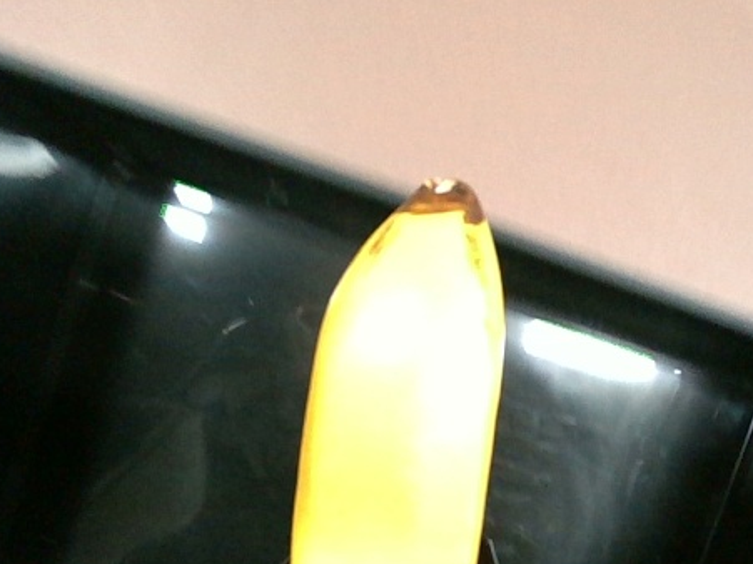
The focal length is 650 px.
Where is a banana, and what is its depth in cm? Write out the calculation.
Position in the image: (411, 346)
Edge pixels: (300, 453), (486, 474)
Apparent size = √((486 - 300)² + (474 - 453)²) = 187 px
True size ≈ 3.3 cm
Distance from the camera = focal length · true size / apparent size = 650 · 3.3 / 187 = 11.5 cm
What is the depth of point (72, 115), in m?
0.23
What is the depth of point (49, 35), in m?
0.27
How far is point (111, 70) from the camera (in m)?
0.27
